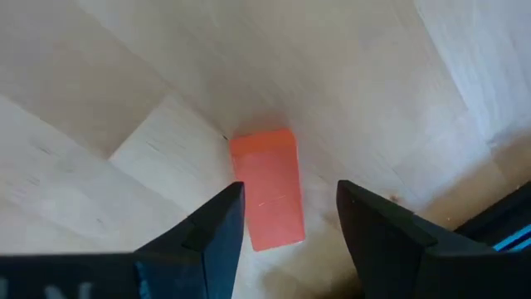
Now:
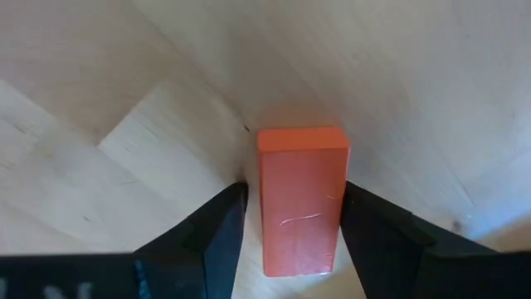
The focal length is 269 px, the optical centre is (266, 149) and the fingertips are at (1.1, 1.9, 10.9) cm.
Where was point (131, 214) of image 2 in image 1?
[137, 213]
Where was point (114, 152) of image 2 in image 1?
[122, 164]
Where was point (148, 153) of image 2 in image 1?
[149, 162]
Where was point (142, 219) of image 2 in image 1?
[146, 217]
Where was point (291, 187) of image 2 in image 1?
[261, 178]
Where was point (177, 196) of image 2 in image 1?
[176, 196]
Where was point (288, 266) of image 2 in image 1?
[270, 240]
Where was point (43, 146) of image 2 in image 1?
[64, 163]
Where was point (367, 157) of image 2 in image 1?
[314, 149]
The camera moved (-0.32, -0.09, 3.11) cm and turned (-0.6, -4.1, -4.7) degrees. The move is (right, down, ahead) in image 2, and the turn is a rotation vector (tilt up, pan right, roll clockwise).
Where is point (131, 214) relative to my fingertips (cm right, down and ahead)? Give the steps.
In image 1: (137, 213)
Lens distortion: small
With the camera's turn undone = (137, 213) rotated by (0.6, 4.1, 4.7) degrees = (156, 198)
Shift in x = 156 - 131 = 25 px
Pixels from centre = 156 - 266 = -110 px
Depth = (focal length * move right - pixels from centre * move ahead) / shift = (269 * (-0.32) - (-110) * 3.11) / 25 = (-86.08 - (-342.1)) / 25 = 256.02 / 25 = 10.2 cm
Right of the camera = (x - centre x) * depth / focal length = (131 - 266) * 10.2 / 269 = -5.1 cm
Down from the camera = (y - centre y) * depth / focal length = (214 - 149) * 10.2 / 269 = 2.5 cm
Offset = (right, down, depth) - fingertips = (-5.1, 2.5, 10.2) - (1.1, 1.9, 10.9) = (-6.2, 0.6, -0.7) cm
Would closing now pinch that exact spot? no
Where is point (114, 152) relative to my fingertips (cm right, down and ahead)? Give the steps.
In image 1: (122, 164)
Lens distortion: small
With the camera's turn undone = (122, 164) rotated by (0.6, 4.1, 4.7) degrees = (145, 150)
Shift in x = 145 - 114 = 31 px
Pixels from centre = 145 - 266 = -121 px
Depth = (focal length * move right - pixels from centre * move ahead) / shift = (269 * (-0.32) - (-121) * 3.11) / 31 = (-86.08 - (-376.31)) / 31 = 290.23 / 31 = 9.4 cm
Right of the camera = (x - centre x) * depth / focal length = (114 - 266) * 9.4 / 269 = -5.3 cm
Down from the camera = (y - centre y) * depth / focal length = (152 - 149) * 9.4 / 269 = 0.1 cm
Offset = (right, down, depth) - fingertips = (-5.3, 0.1, 9.4) - (1.1, 1.9, 10.9) = (-6.4, -1.8, -1.5) cm
Would closing now pinch that exact spot? no
